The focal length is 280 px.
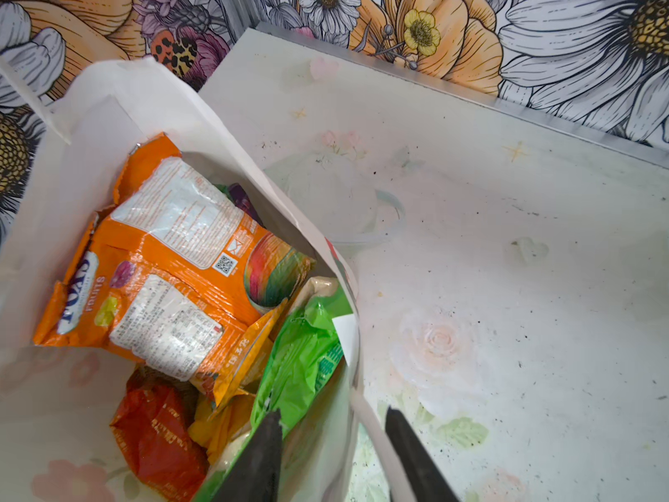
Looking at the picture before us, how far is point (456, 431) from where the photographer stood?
0.30m

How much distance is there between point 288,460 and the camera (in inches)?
5.50

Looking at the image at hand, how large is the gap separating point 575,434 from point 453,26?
1.619 ft

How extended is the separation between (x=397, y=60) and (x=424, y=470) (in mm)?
563

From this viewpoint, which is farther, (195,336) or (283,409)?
(195,336)

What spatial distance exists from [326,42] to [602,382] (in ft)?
2.07

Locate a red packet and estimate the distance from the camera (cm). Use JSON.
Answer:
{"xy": [155, 429], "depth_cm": 17.7}

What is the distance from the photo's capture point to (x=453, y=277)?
35.3cm

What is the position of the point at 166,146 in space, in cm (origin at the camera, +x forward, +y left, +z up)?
(17.9, 10.6, 6.1)

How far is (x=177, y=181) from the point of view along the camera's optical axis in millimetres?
173

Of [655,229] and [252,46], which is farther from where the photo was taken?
[252,46]

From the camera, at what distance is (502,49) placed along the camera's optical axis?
0.40 metres

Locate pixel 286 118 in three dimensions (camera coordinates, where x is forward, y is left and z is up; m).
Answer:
(0.474, 0.079, 0.203)

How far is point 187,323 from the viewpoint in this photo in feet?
0.57

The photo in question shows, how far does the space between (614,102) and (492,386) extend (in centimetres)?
37.8

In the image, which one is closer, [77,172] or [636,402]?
[77,172]

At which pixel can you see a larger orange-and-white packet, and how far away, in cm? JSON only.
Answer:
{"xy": [173, 278], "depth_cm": 17.4}

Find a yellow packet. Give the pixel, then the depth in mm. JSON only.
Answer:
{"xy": [220, 421], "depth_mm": 185}

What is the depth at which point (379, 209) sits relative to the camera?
0.40 meters

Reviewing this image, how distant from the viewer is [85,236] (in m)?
0.15

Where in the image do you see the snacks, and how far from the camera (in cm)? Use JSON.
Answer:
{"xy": [199, 331], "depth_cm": 17.5}

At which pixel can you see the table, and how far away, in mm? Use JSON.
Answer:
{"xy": [547, 260], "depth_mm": 346}

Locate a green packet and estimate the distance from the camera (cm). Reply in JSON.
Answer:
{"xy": [299, 361], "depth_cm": 15.0}
